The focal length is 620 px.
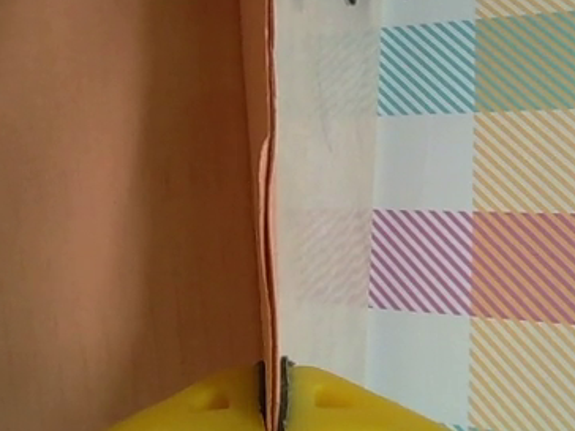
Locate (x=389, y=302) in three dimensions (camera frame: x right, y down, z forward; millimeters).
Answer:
(88, 74, 548)

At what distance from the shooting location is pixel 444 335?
0.529m

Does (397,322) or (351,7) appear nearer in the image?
(351,7)

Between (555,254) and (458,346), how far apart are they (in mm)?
107

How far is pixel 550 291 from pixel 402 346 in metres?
0.128

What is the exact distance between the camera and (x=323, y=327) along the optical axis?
1.366 feet

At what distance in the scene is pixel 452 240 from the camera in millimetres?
535

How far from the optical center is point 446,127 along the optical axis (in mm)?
549

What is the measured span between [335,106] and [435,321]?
0.698 ft

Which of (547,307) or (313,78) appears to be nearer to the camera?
(313,78)

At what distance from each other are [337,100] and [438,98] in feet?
0.513

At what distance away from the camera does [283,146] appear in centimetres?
34.8

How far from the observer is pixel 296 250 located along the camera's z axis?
0.370m

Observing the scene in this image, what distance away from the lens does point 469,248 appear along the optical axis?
20.83 inches

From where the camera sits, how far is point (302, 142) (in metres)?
0.374

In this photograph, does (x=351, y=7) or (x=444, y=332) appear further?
(x=444, y=332)

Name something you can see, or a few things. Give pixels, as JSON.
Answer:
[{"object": "paper box", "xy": [5, 153]}]

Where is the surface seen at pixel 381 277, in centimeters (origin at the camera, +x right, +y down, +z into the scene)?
(8.2, 5.3, 55.3)
